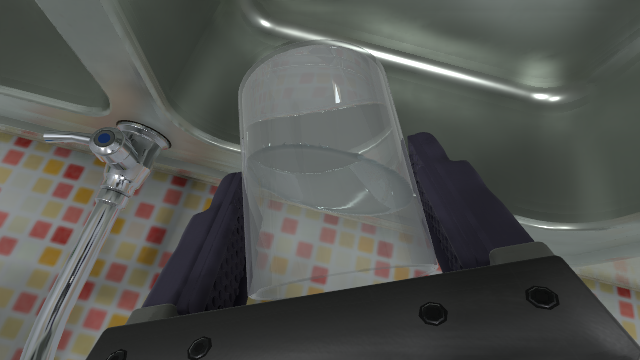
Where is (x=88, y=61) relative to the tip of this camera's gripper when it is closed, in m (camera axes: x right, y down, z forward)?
(-0.180, -0.090, 0.100)

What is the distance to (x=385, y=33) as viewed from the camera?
371 millimetres

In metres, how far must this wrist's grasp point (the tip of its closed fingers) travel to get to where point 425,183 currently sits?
0.053

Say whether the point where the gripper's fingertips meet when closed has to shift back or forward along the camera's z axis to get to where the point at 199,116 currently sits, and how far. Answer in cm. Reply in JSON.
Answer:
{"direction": "forward", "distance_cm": 18.0}

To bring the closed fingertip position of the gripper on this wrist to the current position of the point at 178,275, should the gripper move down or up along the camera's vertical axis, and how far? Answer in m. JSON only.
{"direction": "down", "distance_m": 0.028}

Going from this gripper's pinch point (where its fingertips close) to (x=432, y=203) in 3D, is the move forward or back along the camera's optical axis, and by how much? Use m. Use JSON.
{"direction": "back", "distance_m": 0.051}

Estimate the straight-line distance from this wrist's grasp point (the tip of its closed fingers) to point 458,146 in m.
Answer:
0.267

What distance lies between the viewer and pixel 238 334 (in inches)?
2.49

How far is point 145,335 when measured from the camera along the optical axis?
68mm

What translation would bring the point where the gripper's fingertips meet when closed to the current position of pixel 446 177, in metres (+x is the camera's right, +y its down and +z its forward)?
(0.036, -0.001, -0.046)

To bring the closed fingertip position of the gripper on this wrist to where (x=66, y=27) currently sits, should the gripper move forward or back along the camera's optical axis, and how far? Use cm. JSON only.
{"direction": "forward", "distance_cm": 7.0}

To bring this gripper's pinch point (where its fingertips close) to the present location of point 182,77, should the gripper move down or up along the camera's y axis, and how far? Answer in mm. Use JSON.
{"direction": "up", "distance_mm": 95}

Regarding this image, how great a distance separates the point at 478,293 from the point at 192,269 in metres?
0.078

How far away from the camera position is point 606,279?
436mm

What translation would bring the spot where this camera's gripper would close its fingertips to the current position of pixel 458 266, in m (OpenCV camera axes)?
(0.036, 0.025, -0.056)

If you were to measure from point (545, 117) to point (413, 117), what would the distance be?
159 millimetres

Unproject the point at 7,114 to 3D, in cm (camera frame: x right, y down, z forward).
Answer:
(-35.6, -7.5, 38.0)

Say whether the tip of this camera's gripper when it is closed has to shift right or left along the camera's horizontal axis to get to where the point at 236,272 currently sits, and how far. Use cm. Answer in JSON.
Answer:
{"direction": "left", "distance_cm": 3.5}

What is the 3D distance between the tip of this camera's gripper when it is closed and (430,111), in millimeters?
271

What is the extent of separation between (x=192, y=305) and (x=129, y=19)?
0.688 feet
